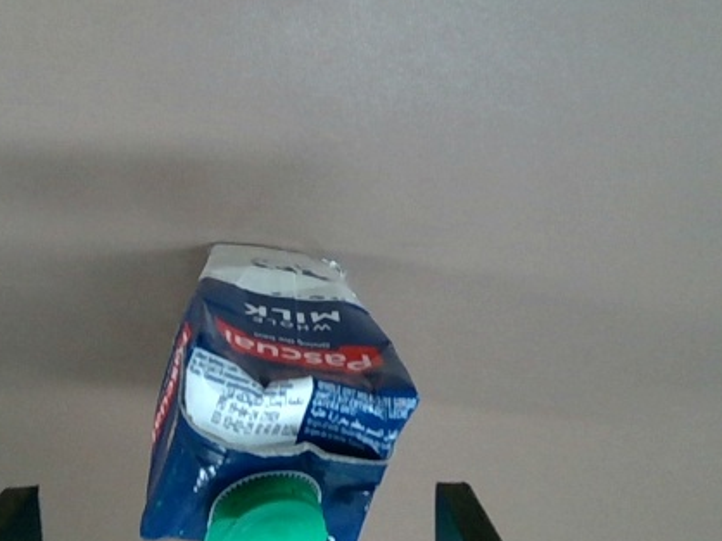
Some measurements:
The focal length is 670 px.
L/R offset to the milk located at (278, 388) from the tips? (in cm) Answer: right by 1.0cm
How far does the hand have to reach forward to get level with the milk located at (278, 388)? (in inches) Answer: 0.6in
